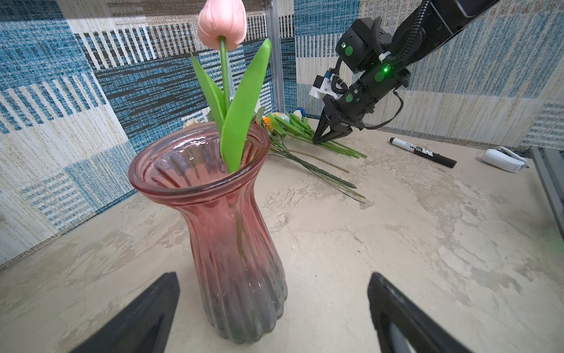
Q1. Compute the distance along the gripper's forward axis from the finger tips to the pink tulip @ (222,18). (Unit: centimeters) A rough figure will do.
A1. 11 cm.

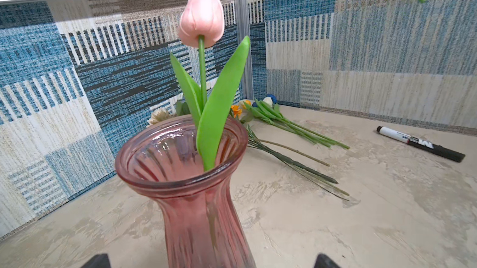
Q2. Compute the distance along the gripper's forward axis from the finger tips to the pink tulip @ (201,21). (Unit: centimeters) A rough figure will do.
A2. 12 cm.

